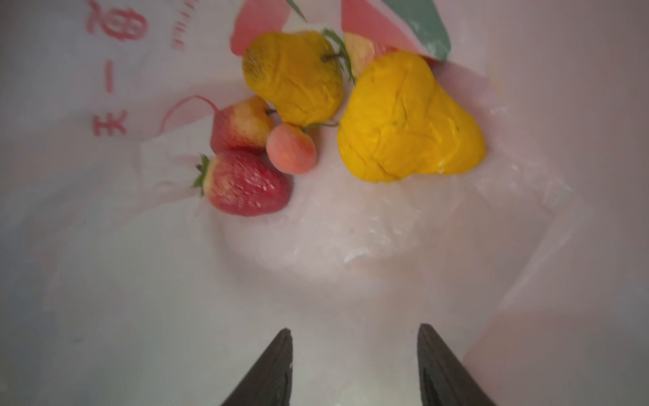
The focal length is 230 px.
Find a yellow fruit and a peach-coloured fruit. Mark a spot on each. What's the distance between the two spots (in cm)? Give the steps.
Yellow fruit: pixel (406, 131), depth ≈ 12.6 cm
Peach-coloured fruit: pixel (289, 144), depth ≈ 17.0 cm
Offset across the image ≈ 7.5 cm
Depth offset = 17.0 - 12.6 = 4.4 cm
Straight-line distance = √(offset across the image² + depth offset²) = √(7.5² + 4.4²) = 8.7 cm
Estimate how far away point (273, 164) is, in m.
0.181
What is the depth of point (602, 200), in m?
0.112
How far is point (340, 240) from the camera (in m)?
0.169
